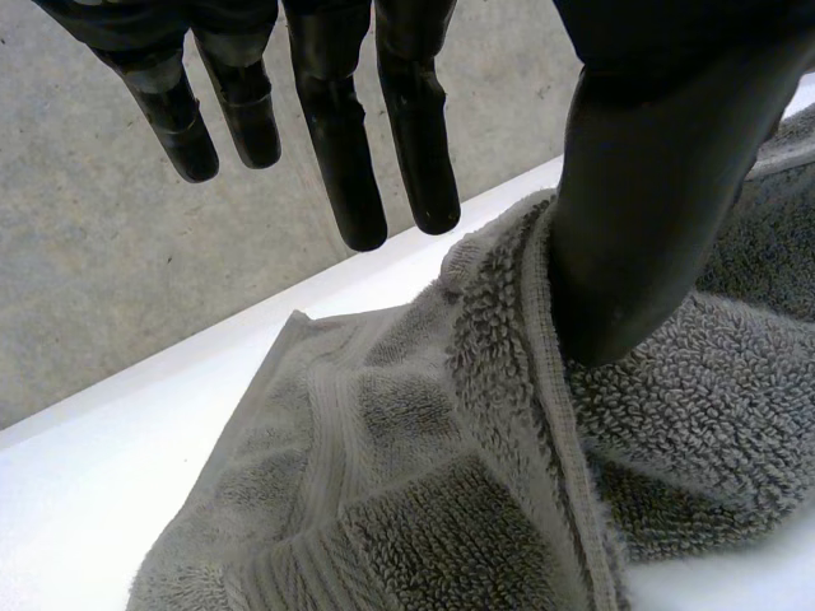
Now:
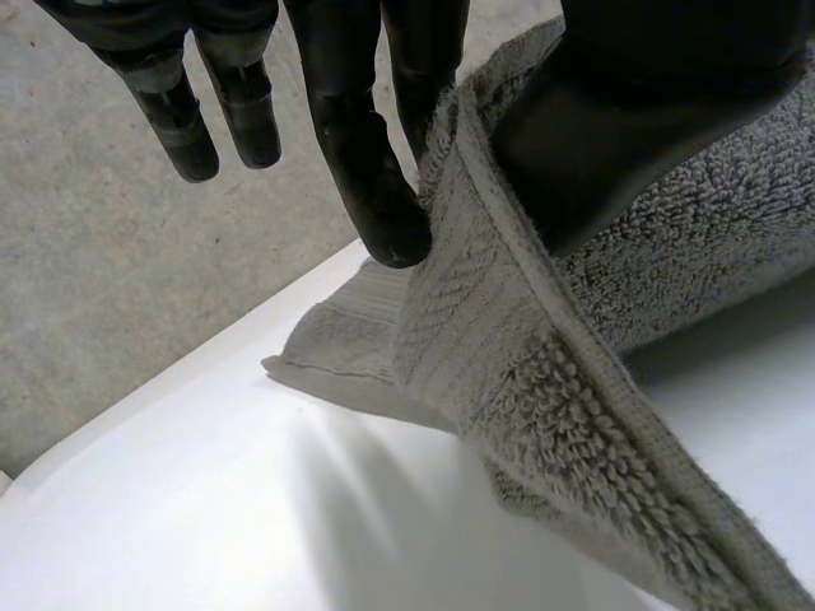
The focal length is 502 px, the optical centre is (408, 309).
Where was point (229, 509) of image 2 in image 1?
[75, 568]
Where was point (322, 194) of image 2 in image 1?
[285, 226]
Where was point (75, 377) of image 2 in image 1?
out of view
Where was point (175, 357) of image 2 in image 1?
[105, 372]
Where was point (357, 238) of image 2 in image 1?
[314, 275]
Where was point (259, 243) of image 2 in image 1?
[212, 268]
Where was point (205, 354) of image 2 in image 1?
[135, 375]
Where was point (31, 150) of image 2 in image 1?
out of view
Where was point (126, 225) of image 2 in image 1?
[74, 233]
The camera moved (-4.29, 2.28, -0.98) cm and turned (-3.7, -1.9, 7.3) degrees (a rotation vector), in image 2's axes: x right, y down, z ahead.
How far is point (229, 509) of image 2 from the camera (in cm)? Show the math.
In image 1: (75, 568)
Lens distortion: small
With the camera's turn undone = (75, 568) rotated by (3.7, 1.9, -7.3) degrees = (140, 560)
Parallax in x = 140 - 229 = -89 px
Pixels from centre = 140 - 408 = -268 px
Depth = (focal length · move right - pixels from centre · move ahead) / parallax = (502 · (-4.29) - (-268) · (-0.98)) / (-89) = (-2153.58 - 262.64) / (-89) = -2416.22 / (-89) = 27.1 cm
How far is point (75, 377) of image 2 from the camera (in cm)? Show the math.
In image 1: out of view, so can't triangulate
Estimated depth ≈ 60.7 cm
